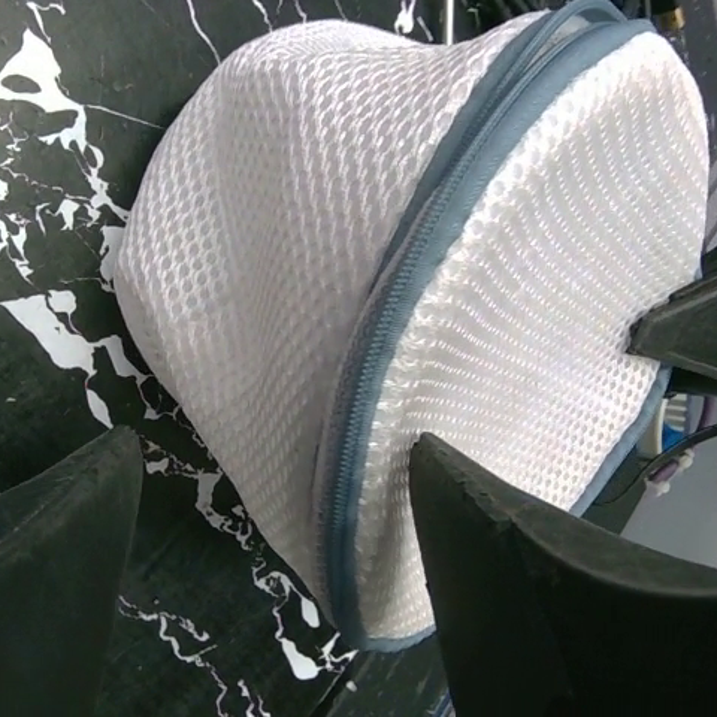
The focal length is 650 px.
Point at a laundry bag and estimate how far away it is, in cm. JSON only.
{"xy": [414, 227], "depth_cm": 11.5}
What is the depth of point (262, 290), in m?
0.144
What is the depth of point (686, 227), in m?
0.184
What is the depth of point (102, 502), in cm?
11.8
